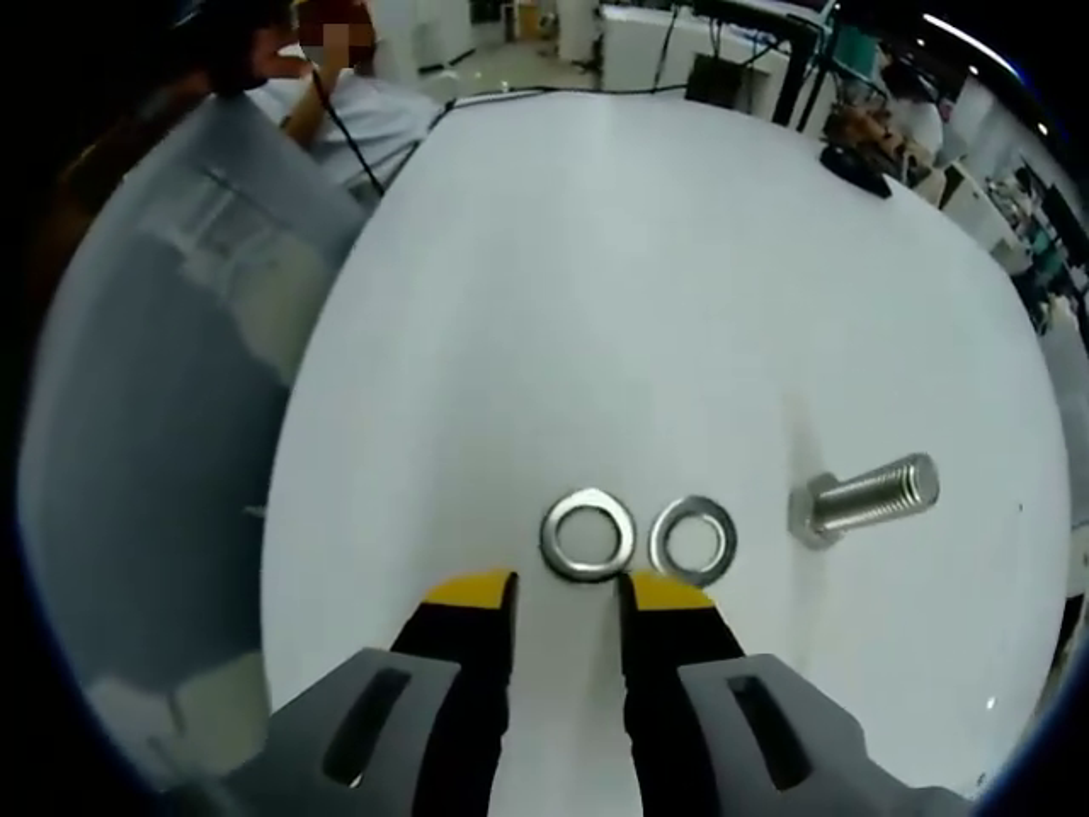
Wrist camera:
1. Does the small washer at (x=584, y=501) surpass 8 cm in width? Yes or no?
No
2. If I'm looking through this camera, how far away is the small washer at (x=584, y=501), in cm? Leave out the unit.
12.9
